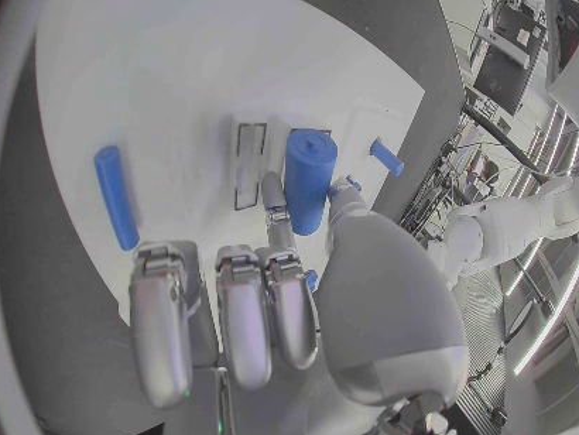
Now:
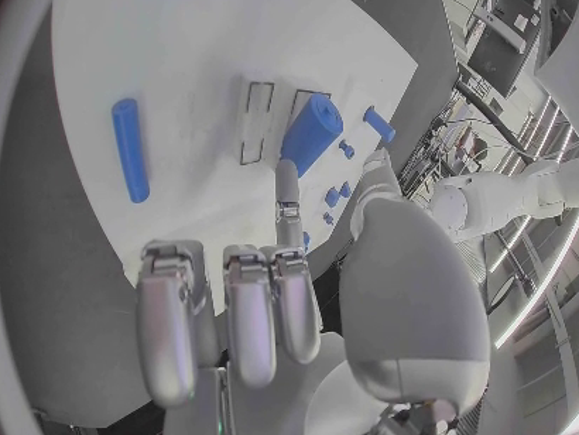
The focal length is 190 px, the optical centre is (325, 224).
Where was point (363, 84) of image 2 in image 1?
[367, 116]
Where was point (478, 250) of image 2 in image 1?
[493, 274]
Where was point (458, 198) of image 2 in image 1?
[473, 227]
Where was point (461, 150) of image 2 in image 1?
[472, 174]
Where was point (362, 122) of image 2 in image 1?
[368, 156]
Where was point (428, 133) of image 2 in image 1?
[438, 160]
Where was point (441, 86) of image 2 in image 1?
[449, 111]
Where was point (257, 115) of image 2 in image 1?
[250, 157]
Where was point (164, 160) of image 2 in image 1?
[154, 206]
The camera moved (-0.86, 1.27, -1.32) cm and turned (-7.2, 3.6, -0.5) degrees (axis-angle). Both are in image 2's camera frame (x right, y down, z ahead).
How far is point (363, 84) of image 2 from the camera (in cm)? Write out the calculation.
Match in image 1: (367, 116)
Lens distortion: too large to triangulate
Depth ≈ 19.4 cm
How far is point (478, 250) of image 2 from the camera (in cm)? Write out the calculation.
Match in image 1: (493, 274)
Lens distortion: too large to triangulate
Depth ≈ 254.2 cm
